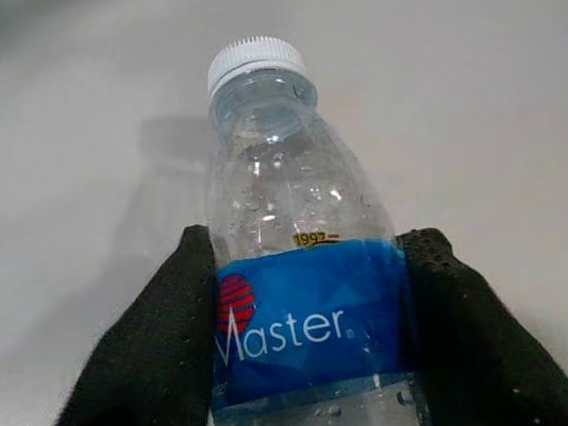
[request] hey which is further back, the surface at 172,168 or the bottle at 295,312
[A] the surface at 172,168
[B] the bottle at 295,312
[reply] A
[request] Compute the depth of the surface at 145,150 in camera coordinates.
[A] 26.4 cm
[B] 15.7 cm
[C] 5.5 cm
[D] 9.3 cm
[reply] B
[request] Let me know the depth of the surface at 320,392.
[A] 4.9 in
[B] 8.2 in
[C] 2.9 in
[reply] C
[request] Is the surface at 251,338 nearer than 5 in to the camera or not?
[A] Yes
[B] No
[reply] A
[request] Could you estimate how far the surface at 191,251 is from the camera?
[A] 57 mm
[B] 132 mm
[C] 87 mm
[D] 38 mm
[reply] C
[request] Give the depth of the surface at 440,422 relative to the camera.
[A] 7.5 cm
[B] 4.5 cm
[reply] A
